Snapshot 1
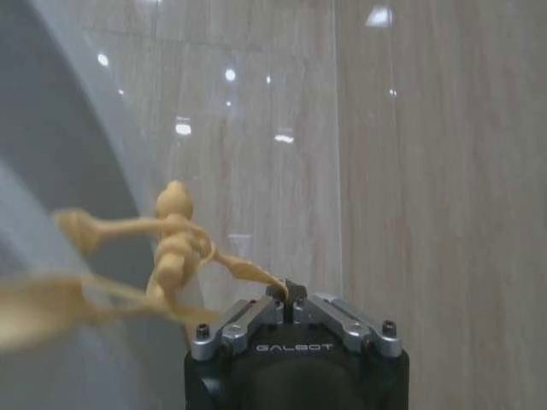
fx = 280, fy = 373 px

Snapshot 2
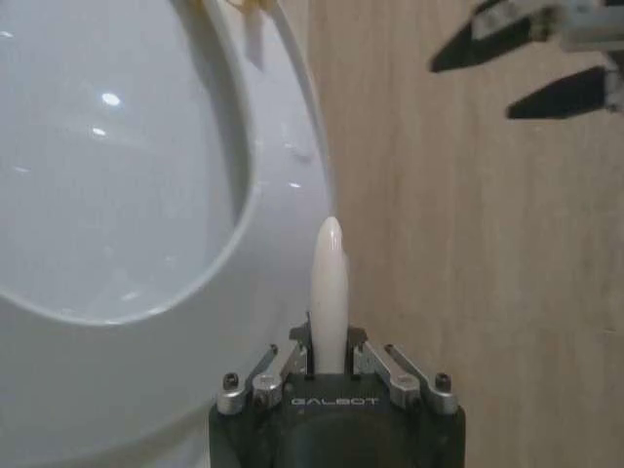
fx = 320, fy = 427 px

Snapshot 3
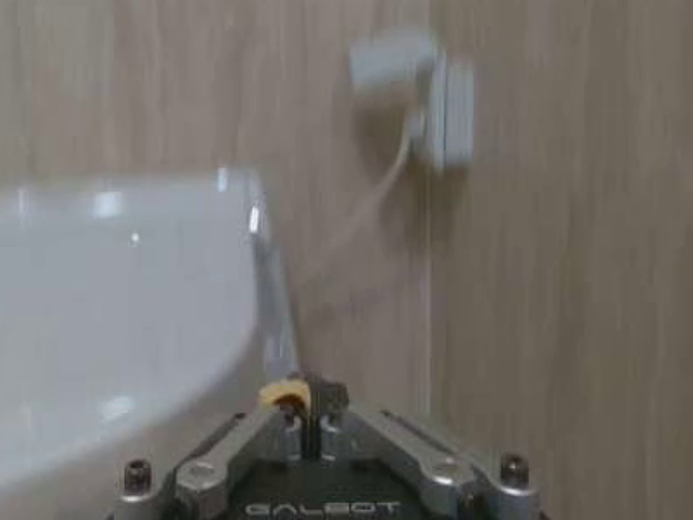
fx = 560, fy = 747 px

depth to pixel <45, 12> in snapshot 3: 693 millimeters
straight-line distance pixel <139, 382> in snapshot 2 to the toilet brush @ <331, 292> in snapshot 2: 134 millimeters
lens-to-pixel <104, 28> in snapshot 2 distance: 265 millimeters
